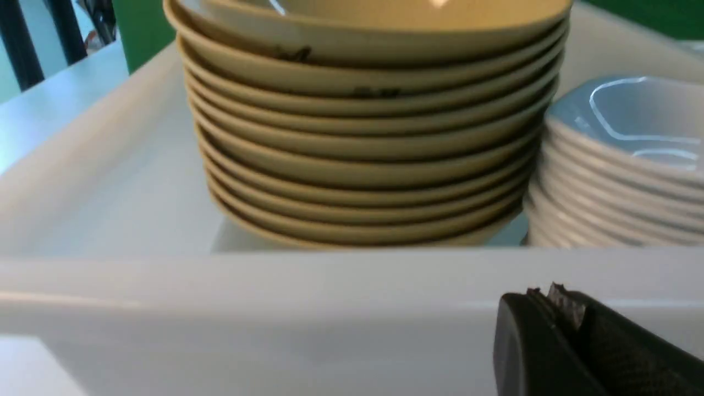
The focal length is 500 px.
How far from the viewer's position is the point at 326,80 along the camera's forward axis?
0.648ft

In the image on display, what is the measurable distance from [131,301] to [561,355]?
0.368 ft

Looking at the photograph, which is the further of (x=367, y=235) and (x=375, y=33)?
(x=367, y=235)

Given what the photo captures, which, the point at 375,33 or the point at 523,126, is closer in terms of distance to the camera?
the point at 375,33

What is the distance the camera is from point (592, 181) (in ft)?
0.68

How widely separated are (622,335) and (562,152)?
142 mm

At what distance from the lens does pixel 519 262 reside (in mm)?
143

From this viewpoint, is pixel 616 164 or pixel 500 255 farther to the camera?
pixel 616 164

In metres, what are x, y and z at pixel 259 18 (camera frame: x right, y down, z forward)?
(-0.036, -0.071, 0.191)

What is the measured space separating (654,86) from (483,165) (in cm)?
11.7

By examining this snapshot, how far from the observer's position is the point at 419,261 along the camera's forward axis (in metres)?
0.14

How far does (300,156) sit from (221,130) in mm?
46

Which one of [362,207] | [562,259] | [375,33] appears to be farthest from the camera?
[362,207]

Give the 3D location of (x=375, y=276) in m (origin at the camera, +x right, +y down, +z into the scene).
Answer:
(0.006, 0.020, 0.140)

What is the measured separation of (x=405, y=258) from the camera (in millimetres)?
145

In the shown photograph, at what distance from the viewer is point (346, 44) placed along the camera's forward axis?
18.6 cm

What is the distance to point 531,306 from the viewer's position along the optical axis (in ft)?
0.34

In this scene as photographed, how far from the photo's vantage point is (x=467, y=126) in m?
0.21

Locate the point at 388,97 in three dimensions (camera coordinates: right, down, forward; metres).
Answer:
(0.014, -0.043, 0.200)

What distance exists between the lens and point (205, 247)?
35.6cm

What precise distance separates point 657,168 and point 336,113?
12.6cm

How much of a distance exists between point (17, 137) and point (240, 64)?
48.5cm

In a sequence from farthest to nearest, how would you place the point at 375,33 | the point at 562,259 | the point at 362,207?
the point at 362,207 → the point at 375,33 → the point at 562,259
